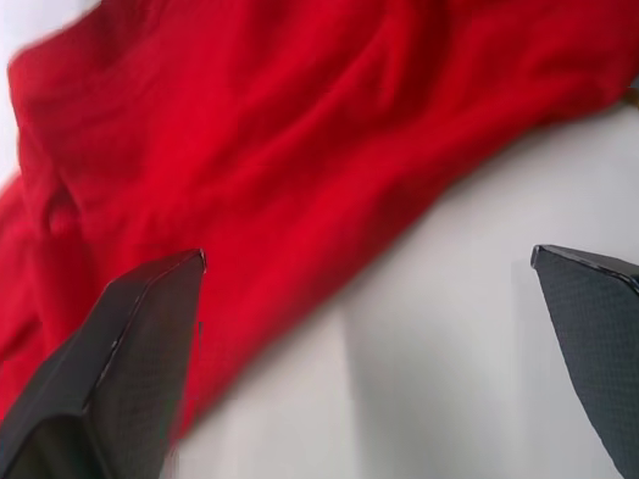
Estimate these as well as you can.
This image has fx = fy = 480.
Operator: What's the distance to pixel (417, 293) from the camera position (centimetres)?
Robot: Looks like 12.2 centimetres.
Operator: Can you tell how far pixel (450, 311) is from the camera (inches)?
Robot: About 4.6 inches from the camera.
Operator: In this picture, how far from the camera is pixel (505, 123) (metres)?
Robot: The depth is 0.116 metres.
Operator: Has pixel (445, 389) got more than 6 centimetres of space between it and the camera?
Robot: Yep
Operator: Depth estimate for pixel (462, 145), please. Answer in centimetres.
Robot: Maybe 11.8 centimetres.
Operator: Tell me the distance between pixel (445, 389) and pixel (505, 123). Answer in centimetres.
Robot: Around 6.5 centimetres, point to point.
